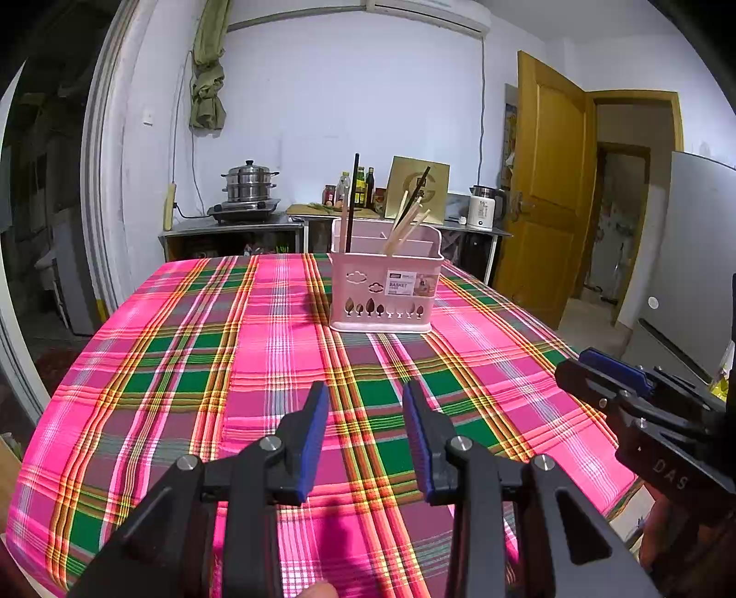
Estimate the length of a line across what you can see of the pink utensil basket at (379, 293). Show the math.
Physical size ≈ 13.8 cm
Opposite edges: (332, 275), (438, 277)
Size in the image = sqrt((438 - 332)^2 + (277 - 275)^2) = 106 px
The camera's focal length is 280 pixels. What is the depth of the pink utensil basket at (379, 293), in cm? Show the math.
Distance = focal length * physical size / size in the image = 280 * 13.8 / 106 = 36.5 cm
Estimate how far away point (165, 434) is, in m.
0.195
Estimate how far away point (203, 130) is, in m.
1.250
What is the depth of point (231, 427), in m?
0.221
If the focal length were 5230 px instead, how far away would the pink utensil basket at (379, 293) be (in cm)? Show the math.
Distance = focal length * physical size / size in the image = 5230 * 13.8 / 106 = 680.9 cm
